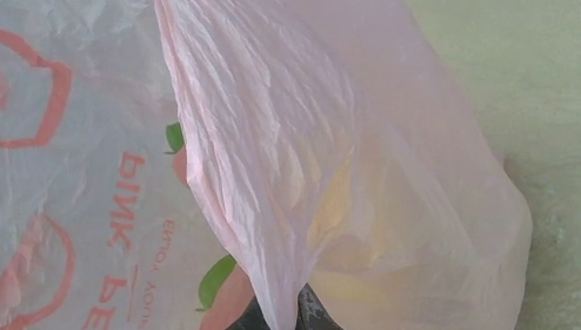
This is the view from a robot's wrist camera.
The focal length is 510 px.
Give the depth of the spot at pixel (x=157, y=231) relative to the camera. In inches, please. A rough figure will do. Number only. 10
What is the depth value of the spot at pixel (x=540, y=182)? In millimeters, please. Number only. 321
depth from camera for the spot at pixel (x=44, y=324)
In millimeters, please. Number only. 234
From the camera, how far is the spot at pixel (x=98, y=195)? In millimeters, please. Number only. 251
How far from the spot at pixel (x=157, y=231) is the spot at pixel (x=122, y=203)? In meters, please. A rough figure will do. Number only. 0.02
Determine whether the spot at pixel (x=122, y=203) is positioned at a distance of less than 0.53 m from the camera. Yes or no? Yes.
